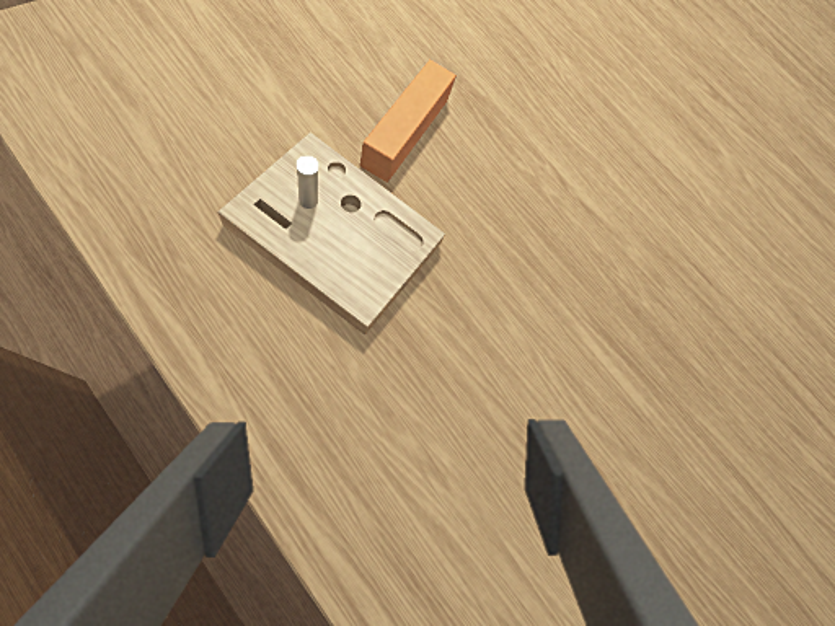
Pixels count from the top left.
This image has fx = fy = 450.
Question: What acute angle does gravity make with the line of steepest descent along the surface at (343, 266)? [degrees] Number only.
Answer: 90

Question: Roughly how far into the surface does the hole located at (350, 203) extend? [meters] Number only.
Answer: 0.014

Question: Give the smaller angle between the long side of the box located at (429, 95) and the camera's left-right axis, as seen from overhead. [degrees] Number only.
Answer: 61

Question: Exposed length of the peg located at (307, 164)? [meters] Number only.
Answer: 0.044

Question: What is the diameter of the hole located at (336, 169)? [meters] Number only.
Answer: 0.015

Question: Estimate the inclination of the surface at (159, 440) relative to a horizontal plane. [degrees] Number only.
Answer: 0

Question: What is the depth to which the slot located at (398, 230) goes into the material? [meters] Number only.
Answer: 0.005

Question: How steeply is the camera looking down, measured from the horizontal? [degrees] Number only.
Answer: 67

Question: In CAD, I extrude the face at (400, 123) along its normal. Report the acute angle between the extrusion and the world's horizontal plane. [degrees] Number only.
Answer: 90

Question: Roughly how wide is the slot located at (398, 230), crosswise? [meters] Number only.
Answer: 0.018

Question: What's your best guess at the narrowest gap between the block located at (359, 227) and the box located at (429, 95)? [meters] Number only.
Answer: 0.015

